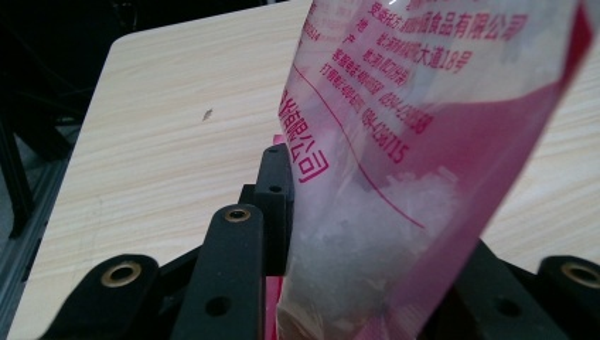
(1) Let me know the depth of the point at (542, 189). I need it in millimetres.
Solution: It's roughly 178 millimetres from the lens.
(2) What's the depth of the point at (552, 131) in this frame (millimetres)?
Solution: Somewhere near 208 millimetres.
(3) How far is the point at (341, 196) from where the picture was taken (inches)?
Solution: Looks like 2.8 inches.
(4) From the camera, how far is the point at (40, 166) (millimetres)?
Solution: 1184 millimetres.
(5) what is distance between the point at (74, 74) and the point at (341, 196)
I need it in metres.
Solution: About 1.447 metres, straight-line.
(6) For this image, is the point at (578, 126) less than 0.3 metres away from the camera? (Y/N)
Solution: Y.
